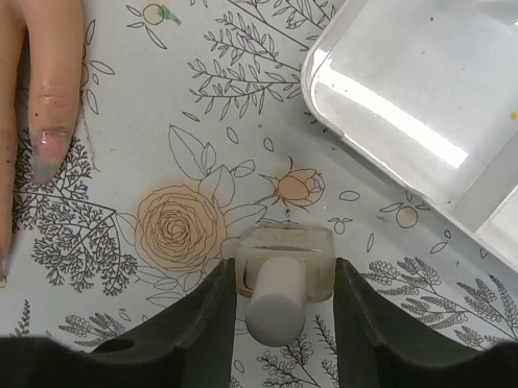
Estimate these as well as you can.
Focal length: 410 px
Operator: How wide is the white cap, so I know how far to open the claw?
Robot: The white cap has a width of 0.015 m.
Operator: What's the range from the camera to the white cap?
Robot: Looking through the camera, the white cap is about 0.117 m away.
Operator: Give an estimate of the distance between the white cap seen at (275,312) and the small polish bottle seen at (284,264).
Robot: A string stretched from the white cap seen at (275,312) to the small polish bottle seen at (284,264) would measure 0.020 m.
